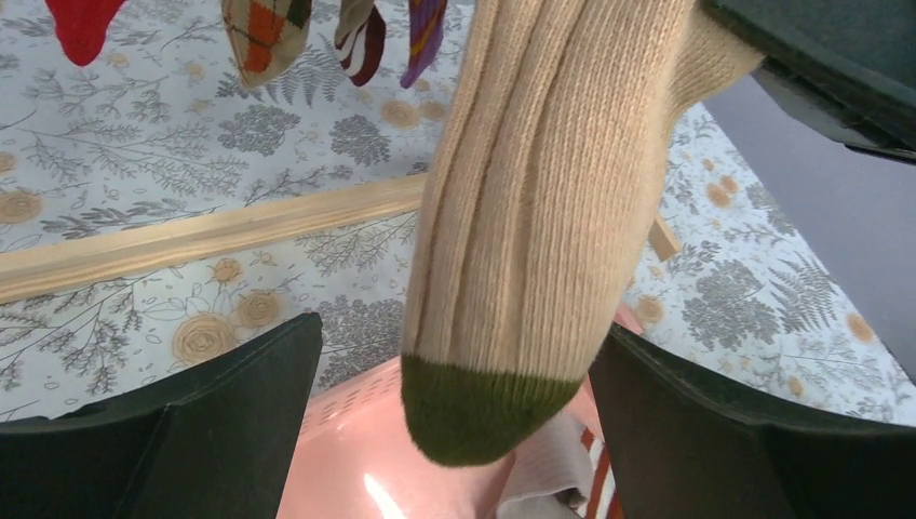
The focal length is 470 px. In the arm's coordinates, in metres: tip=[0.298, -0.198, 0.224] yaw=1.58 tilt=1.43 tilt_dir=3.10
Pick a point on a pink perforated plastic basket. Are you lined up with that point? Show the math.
Pink perforated plastic basket: pixel (364, 476)
Spot straight below the gripper: (453, 322)
Gap right in the image: about 0.008 m (as if seen from straight overhead; perspective puts the point's pixel left of the landing spot)
Gap up in the image: about -0.022 m
Image right, in the arm's axes = (cos(yaw), sin(yaw)) = (cos(1.58), sin(1.58)) = (-0.009, 1.000)
Image up, in the arm's axes = (-sin(yaw), cos(yaw)) = (-1.000, -0.009)
Move = gap right * image right + gap up * image up = 0.008 * (-0.009, 1.000) + (-0.022) * (-1.000, -0.009) = (0.022, 0.008) m
Goal = tip + move = (0.298, -0.198) + (0.022, 0.008) = (0.320, -0.190) m
Length of the move = sqrt(0.022^2 + 0.008^2) = 0.023 m
Lined up (within 0.02 m)? 0.023 >= 0.02, so no
